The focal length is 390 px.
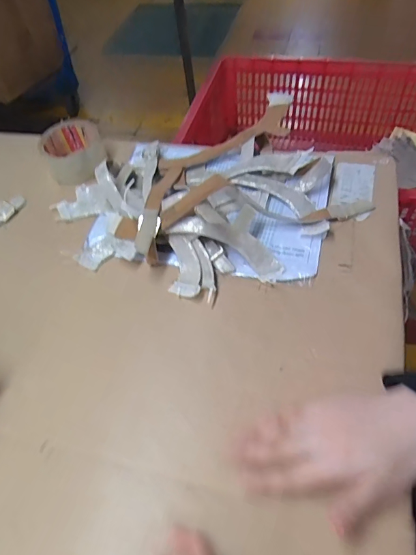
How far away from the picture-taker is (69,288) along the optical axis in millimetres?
493

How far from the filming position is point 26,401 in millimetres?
401

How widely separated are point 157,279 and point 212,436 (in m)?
0.195

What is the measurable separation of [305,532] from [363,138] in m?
0.893

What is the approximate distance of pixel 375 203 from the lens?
495 mm

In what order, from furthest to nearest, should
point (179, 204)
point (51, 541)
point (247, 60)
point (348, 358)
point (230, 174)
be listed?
point (247, 60)
point (230, 174)
point (179, 204)
point (348, 358)
point (51, 541)

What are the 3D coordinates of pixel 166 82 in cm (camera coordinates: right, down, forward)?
(-19.4, -92.1, 185.2)

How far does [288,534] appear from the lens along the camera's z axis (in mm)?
308

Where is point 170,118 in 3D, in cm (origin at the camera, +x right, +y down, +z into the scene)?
(-19.2, -80.9, 199.5)

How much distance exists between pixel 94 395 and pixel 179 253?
18.6cm

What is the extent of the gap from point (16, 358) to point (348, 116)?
35.19 inches

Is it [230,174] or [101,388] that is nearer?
[101,388]

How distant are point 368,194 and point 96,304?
0.370m

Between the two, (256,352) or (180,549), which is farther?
(256,352)

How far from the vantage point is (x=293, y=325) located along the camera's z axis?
41.9 cm

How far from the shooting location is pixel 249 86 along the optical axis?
0.957m

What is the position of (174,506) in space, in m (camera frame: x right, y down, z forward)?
(-0.027, 0.190, 0.326)

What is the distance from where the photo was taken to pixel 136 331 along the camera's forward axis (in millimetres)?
444

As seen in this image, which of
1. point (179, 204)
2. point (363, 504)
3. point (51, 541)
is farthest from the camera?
point (179, 204)

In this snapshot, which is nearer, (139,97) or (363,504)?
(363,504)

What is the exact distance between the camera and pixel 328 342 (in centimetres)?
40.1

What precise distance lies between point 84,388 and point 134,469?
0.336ft

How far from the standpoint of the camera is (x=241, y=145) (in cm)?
57.2
